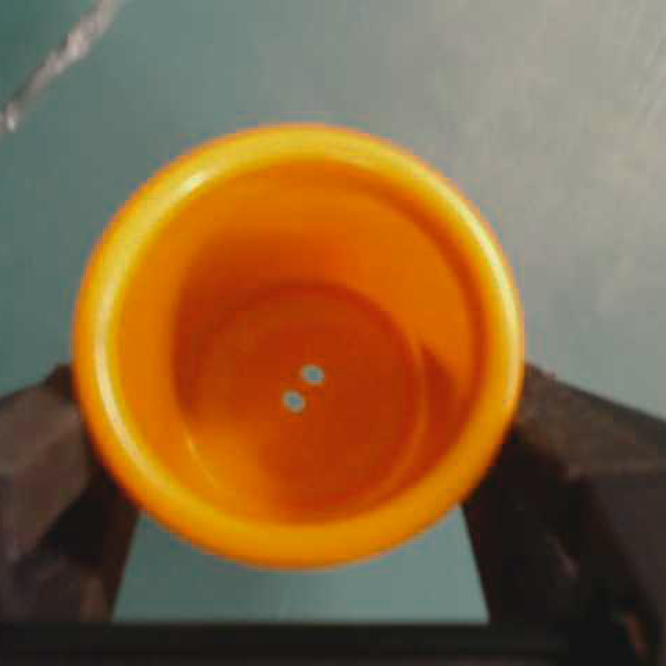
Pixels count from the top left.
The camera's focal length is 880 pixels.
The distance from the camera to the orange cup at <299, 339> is 16 centimetres.
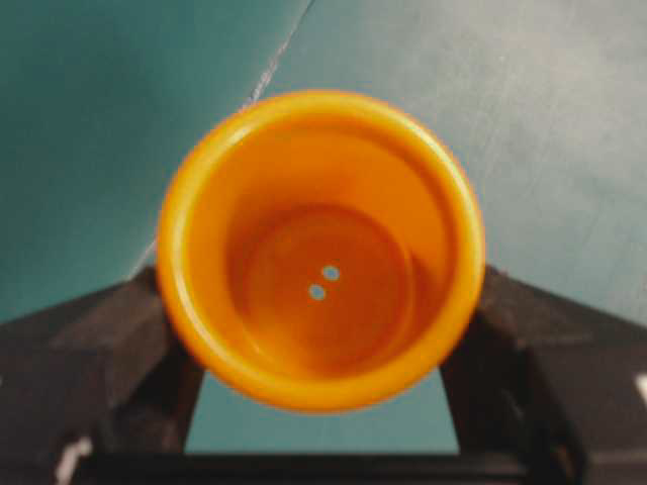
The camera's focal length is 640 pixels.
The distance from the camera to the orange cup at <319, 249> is 16 centimetres.
